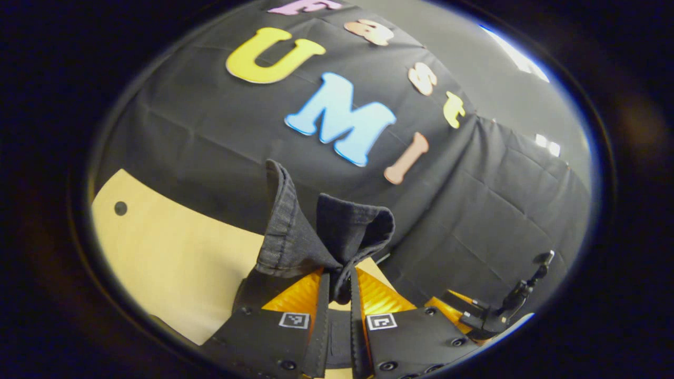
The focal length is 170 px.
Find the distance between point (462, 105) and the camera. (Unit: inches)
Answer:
33.9 in
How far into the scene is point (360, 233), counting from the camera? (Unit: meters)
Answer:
0.133 m
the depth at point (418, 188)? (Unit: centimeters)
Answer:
88.4 cm
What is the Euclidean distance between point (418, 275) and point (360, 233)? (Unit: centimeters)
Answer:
86.5 cm
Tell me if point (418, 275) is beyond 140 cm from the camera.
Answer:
no
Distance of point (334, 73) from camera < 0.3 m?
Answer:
no
